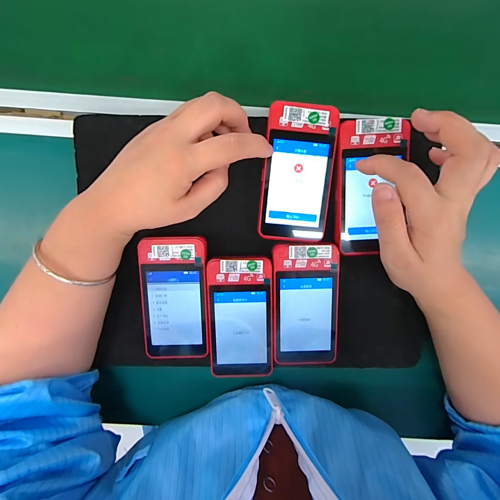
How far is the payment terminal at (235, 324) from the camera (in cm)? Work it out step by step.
Endpoints: (238, 257), (241, 376)
Physical size ≈ 11.8 cm
Apparent size = √((241 − 238)² + (376 − 257)²) = 119 px
Focal length ≈ 280 px
Depth = focal length × physical size / apparent size = 280 × 11.8 / 119 = 27.8 cm
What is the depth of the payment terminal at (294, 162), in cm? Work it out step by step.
Endpoints: (306, 103), (291, 241)
Physical size ≈ 12.4 cm
Apparent size = √((306 − 291)² + (241 − 103)²) = 139 px
Depth = focal length × physical size / apparent size = 280 × 12.4 / 139 = 25.0 cm
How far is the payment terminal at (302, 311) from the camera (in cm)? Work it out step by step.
Endpoints: (306, 244), (307, 364)
Physical size ≈ 11.5 cm
Apparent size = √((307 − 306)² + (364 − 244)²) = 120 px
Depth = focal length × physical size / apparent size = 280 × 11.5 / 120 = 26.8 cm
